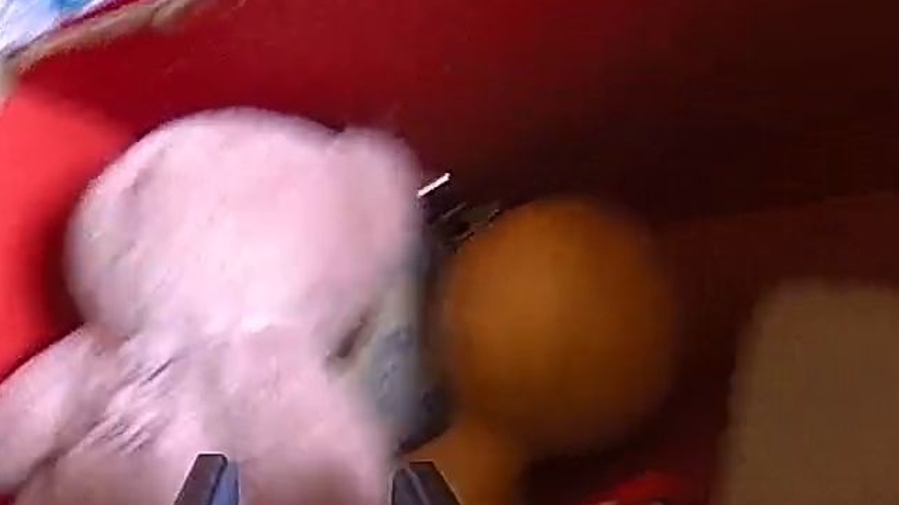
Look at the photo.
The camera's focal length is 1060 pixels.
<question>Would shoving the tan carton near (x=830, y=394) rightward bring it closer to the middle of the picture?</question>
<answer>no</answer>
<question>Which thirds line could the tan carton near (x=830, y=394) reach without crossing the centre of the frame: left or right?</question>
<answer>right</answer>
